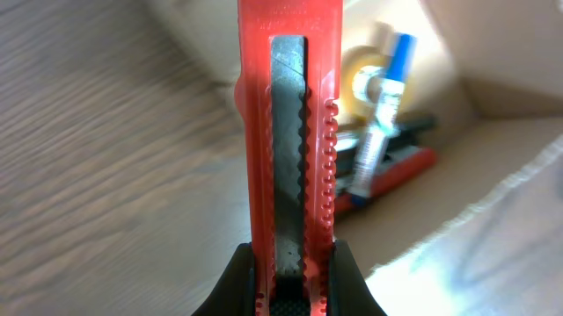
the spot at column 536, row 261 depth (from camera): 282 millimeters
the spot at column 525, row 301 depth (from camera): 285 millimeters
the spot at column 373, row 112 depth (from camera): 226 millimeters
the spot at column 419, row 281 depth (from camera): 273 millimeters
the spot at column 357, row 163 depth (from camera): 237 millimeters
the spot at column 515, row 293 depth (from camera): 283 millimeters
